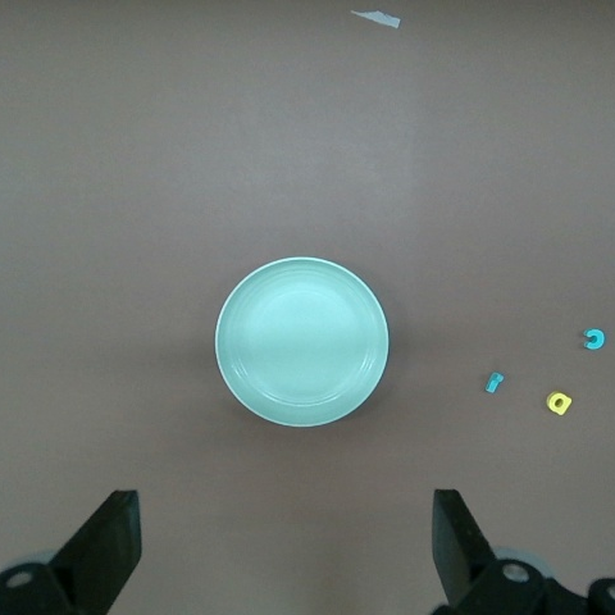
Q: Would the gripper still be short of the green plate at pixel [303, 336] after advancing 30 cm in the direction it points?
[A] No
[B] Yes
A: [B]
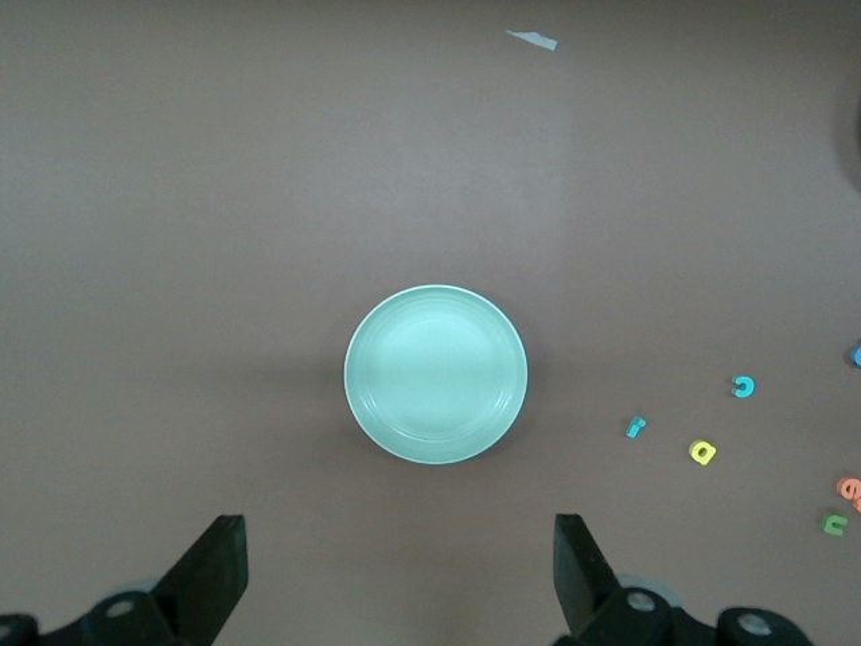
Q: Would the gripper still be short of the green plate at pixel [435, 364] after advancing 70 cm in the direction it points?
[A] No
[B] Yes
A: [A]
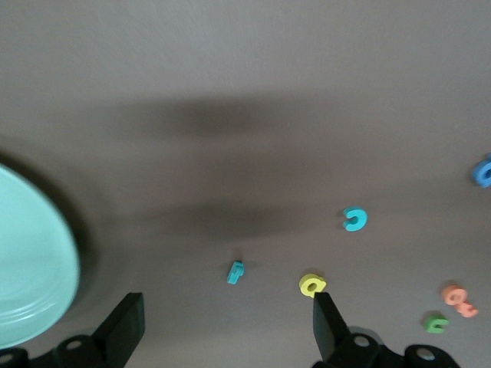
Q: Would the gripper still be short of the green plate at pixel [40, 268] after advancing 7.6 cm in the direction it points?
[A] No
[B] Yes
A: [B]
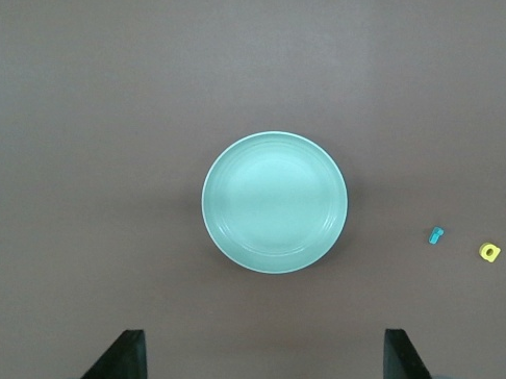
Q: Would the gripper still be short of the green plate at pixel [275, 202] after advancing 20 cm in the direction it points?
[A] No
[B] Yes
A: [B]
